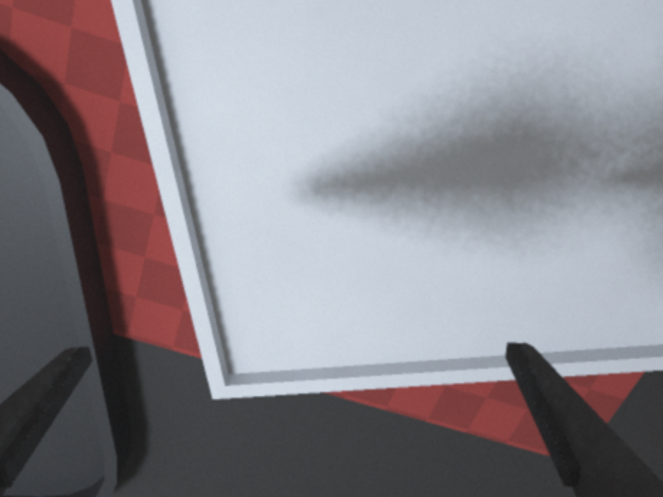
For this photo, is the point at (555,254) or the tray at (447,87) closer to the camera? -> tray at (447,87)
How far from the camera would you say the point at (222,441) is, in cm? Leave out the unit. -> 26.2
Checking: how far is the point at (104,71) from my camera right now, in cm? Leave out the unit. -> 18.2
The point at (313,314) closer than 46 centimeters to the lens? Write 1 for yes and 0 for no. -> 1
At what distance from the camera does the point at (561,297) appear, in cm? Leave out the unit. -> 21.5
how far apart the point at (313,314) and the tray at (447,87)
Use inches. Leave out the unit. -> 4.0
